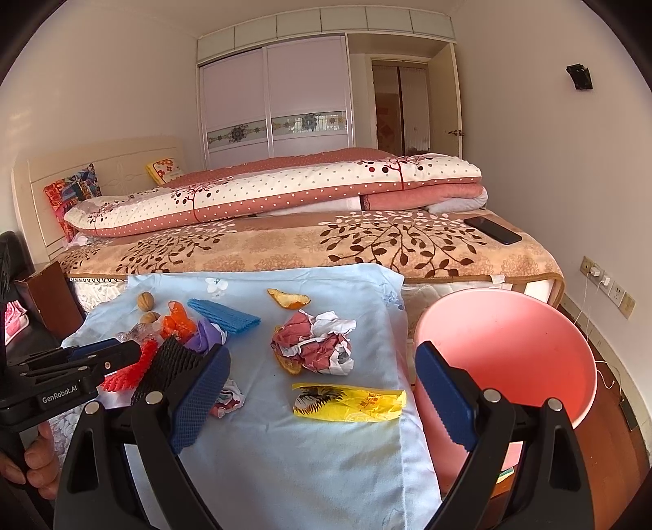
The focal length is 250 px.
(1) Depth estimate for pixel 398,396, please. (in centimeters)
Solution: 16.2 centimeters
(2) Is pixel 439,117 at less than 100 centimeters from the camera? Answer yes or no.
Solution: no
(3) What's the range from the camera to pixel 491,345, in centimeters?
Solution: 27.3 centimeters
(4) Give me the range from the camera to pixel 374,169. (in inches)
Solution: 22.5 inches
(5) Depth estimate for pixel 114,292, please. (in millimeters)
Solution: 557 millimeters
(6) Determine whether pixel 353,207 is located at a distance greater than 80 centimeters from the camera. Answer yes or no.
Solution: no
